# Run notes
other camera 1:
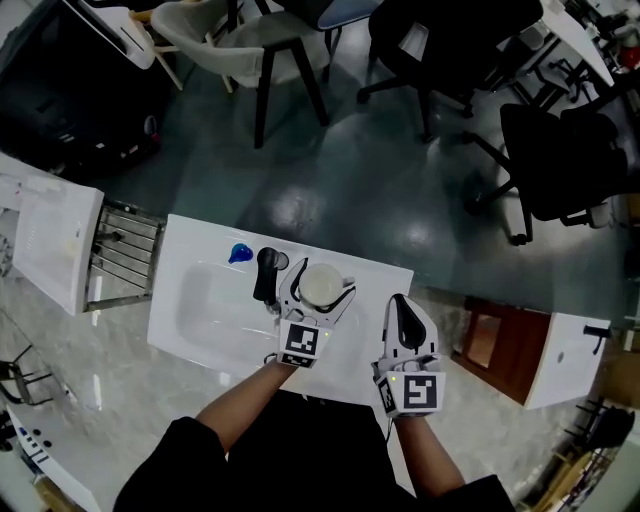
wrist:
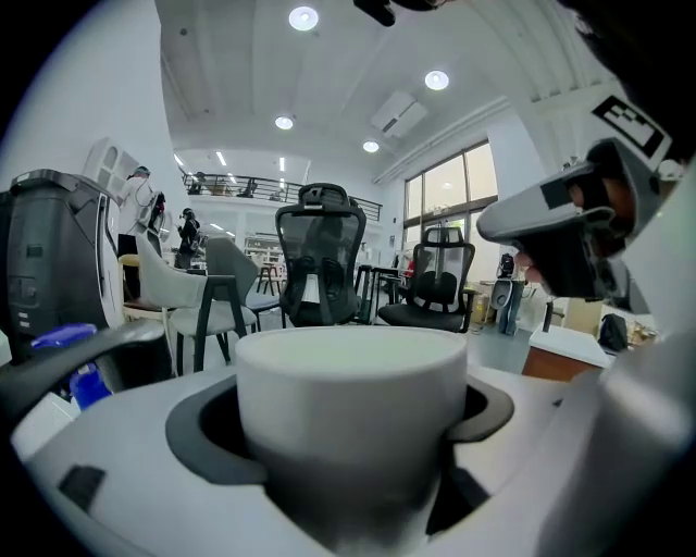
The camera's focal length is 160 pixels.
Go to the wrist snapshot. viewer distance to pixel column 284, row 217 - 0.8 m
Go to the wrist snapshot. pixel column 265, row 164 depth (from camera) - 4.8 m
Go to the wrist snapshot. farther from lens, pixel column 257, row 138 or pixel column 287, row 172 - pixel column 287, row 172
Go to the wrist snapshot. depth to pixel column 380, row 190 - 5.8 m
